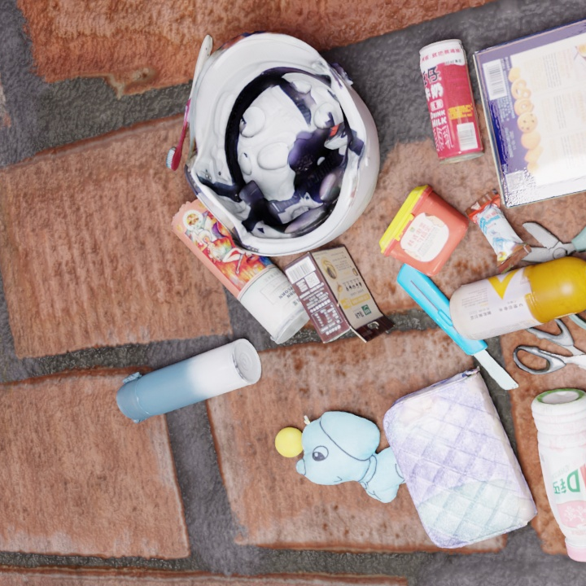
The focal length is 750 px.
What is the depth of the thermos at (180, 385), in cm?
104.9
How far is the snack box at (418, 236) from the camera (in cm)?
88.6
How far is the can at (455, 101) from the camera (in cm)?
86.4
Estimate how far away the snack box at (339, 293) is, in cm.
91.7
